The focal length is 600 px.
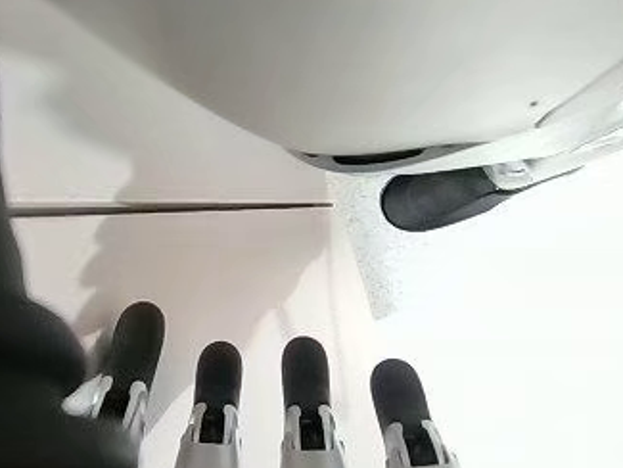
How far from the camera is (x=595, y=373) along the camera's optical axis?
597mm

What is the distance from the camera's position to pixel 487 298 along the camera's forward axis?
0.60 meters

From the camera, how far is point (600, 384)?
597 mm

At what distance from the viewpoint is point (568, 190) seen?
58.4 cm

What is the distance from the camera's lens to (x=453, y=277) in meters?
0.60

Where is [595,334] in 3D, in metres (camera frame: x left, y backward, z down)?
(-0.257, -0.594, 0.093)

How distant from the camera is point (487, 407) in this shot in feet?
2.01

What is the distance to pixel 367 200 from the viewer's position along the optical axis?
60.5cm

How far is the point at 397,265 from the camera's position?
23.98 inches

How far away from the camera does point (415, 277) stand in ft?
2.00
